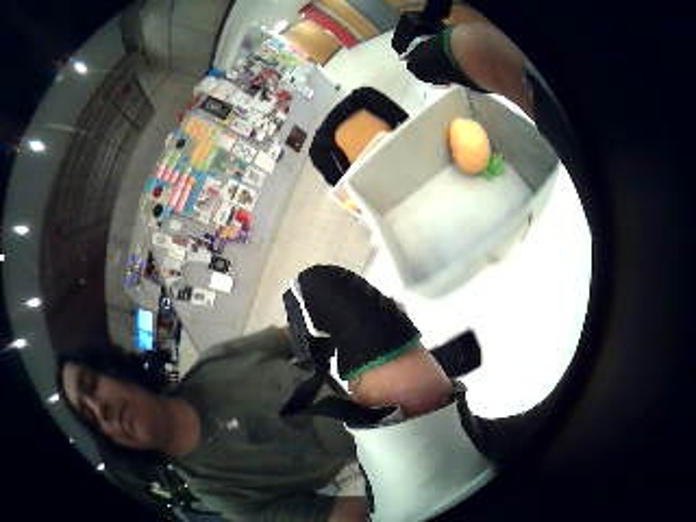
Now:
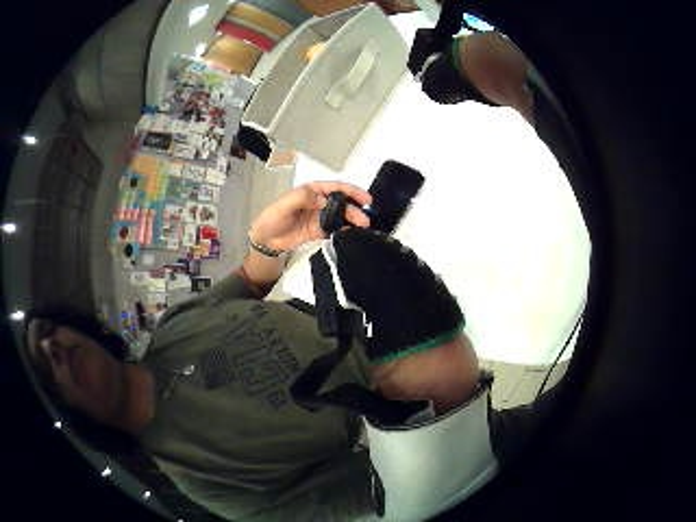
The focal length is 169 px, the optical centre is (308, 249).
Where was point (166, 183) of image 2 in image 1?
[213, 154]
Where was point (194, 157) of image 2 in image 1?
[249, 136]
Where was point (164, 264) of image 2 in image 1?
[189, 233]
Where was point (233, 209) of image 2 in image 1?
[273, 199]
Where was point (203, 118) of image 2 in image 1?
[268, 98]
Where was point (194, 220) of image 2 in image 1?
[231, 200]
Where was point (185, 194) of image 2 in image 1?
[230, 171]
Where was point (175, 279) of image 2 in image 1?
[195, 251]
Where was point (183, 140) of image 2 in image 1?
[242, 115]
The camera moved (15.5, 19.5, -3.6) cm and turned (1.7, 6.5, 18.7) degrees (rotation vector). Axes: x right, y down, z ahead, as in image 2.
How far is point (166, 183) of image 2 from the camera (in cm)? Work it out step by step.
Same point in image 1: (213, 154)
Lens distortion: too large to triangulate
Depth by eye ≈ 176.4 cm
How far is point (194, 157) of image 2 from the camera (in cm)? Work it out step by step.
Same point in image 1: (249, 136)
Lens distortion: too large to triangulate
Depth by eye ≈ 205.0 cm
